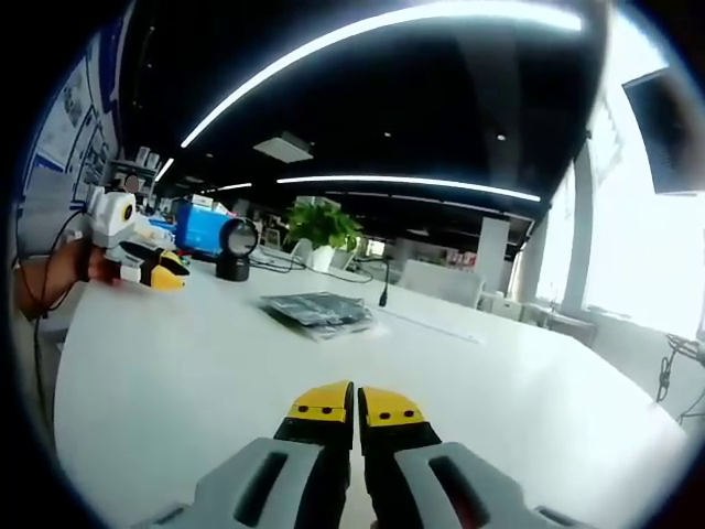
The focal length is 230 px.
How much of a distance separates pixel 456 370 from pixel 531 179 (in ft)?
12.310

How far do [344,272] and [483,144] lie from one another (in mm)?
2720

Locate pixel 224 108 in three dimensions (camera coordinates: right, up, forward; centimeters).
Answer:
(-210.7, 243.9, 236.8)

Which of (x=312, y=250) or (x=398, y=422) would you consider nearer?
(x=398, y=422)

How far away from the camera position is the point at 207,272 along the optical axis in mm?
448

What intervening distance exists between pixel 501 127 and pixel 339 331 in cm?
296.5

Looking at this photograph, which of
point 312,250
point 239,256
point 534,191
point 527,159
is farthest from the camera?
point 534,191

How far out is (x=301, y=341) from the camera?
26.9 cm

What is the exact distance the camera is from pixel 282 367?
0.652 ft

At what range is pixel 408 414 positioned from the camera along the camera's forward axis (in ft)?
0.253

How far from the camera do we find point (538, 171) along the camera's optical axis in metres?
2.453

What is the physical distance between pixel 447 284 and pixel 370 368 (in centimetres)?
99.4

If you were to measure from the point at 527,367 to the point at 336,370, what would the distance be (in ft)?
1.043

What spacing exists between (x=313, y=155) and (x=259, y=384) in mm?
4641

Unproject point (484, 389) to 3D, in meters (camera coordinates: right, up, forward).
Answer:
(0.139, -0.138, 0.224)

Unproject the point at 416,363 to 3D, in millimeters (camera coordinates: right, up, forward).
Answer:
(67, -118, 280)

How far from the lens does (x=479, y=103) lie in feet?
5.917

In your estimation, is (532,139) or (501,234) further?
(501,234)

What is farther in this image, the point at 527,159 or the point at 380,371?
the point at 527,159

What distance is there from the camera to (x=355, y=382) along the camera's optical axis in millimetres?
204

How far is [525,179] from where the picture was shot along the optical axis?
276.2 centimetres

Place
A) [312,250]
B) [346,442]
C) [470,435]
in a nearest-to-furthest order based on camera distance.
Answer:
[346,442], [470,435], [312,250]

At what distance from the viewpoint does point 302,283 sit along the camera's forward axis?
639mm
